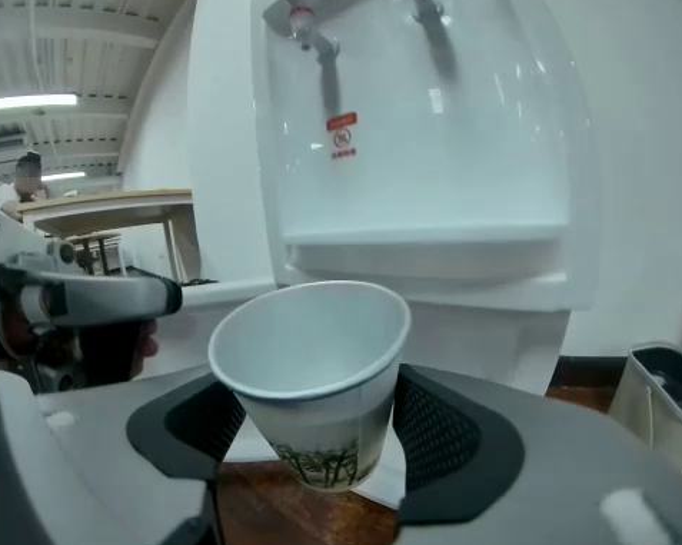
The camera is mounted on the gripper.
Input: Checking: how far is the cup @ x=313, y=361 from my camera right now? Answer in cm. Roughly is fine.
Output: 10 cm
